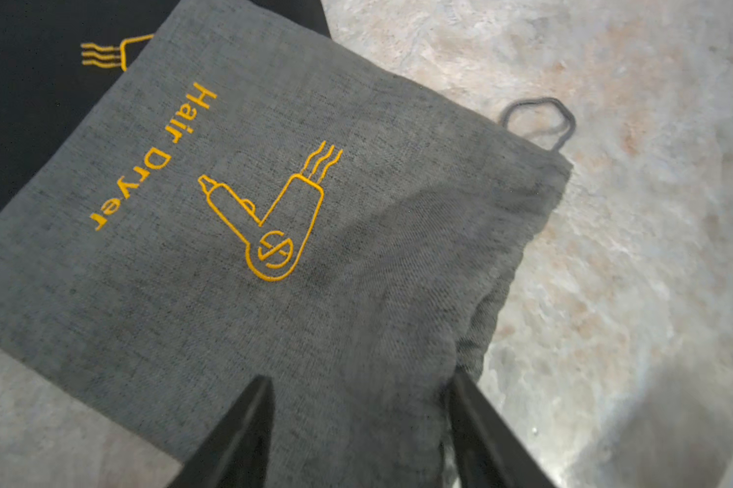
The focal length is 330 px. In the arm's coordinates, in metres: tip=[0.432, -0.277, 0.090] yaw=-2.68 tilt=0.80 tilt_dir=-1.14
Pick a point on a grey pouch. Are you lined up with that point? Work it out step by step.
Grey pouch: pixel (279, 217)
Going straight down, the gripper lands at: (359, 363)
Error right in the picture: about -0.042 m
Error up in the picture: about 0.064 m
Picture right, in the arm's axes = (cos(yaw), sin(yaw)) = (cos(-2.68), sin(-2.68)) = (-0.895, -0.445)
Picture up, in the arm's axes = (-sin(yaw), cos(yaw)) = (0.445, -0.895)
Move = error right * picture right + error up * picture up = -0.042 * (-0.895, -0.445) + 0.064 * (0.445, -0.895) = (0.066, -0.039) m
Target = tip + move = (0.432, -0.277) + (0.066, -0.039) = (0.498, -0.316) m
Length of the move = sqrt(0.066^2 + (-0.039)^2) = 0.077 m
Lined up (within 0.02 m)? 0.077 >= 0.02, so no
